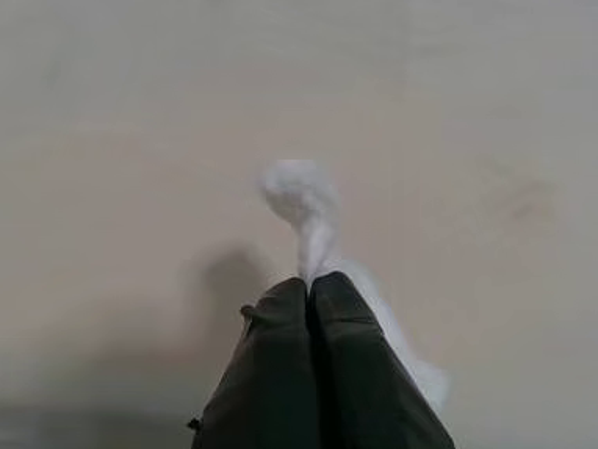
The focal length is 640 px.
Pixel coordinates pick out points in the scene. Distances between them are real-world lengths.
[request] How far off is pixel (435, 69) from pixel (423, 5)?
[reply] Around 4.0 centimetres.
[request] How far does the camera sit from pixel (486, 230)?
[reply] Around 26.1 centimetres.
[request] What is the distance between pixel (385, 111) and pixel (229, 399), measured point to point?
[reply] Around 23.4 centimetres.
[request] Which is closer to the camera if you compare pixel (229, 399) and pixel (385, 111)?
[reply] Pixel (229, 399).
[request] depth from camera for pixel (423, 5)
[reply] Around 31.8 centimetres.
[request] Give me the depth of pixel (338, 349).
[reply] Around 7.6 centimetres.
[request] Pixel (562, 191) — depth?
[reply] Around 27.1 centimetres.
